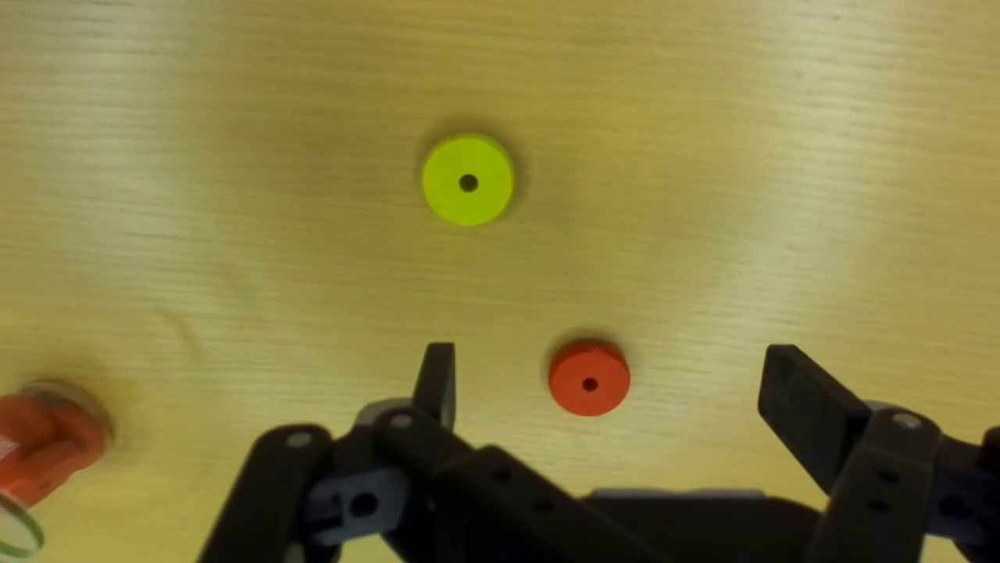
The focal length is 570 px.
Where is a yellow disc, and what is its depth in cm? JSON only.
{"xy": [448, 181], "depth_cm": 22.5}
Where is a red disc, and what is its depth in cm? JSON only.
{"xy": [576, 383], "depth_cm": 26.4}
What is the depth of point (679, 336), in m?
0.26
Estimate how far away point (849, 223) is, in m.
0.24
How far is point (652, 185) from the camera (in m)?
0.23
